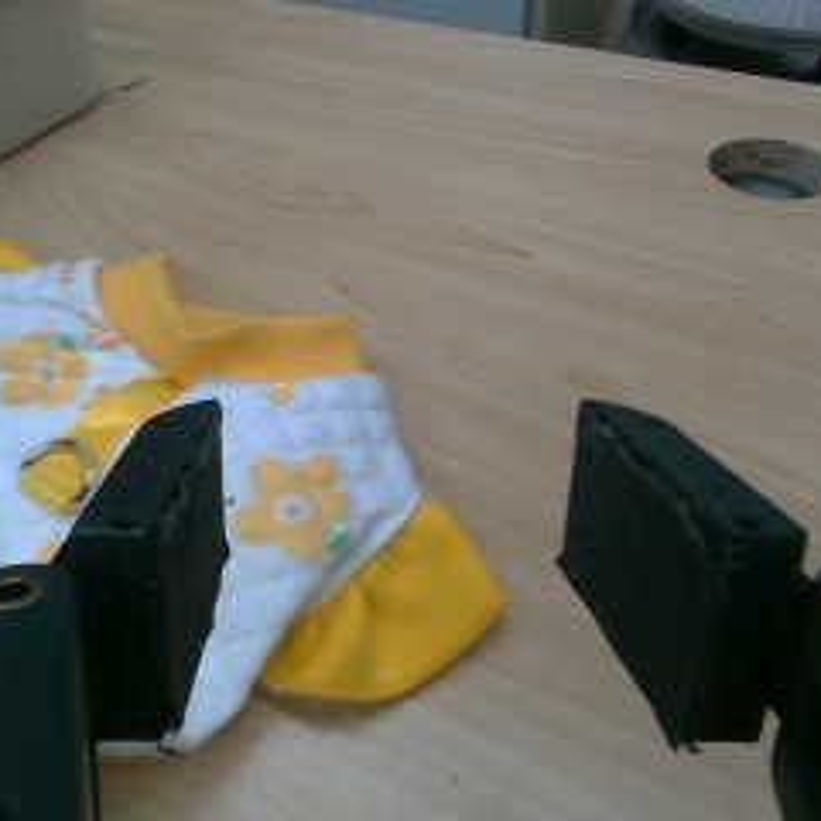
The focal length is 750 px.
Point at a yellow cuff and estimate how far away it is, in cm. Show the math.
Pixel: (391, 627)
Opposite edges: (317, 696), (474, 548)
Apparent span = √((474 - 317)² + (696 - 548)²) = 216 px
True span ≈ 5.3 cm
Depth = focal length × true span / apparent span = 750 × 5.3 / 216 = 18.4 cm
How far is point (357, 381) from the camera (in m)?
0.210
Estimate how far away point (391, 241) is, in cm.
29.9
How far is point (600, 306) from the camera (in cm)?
26.1
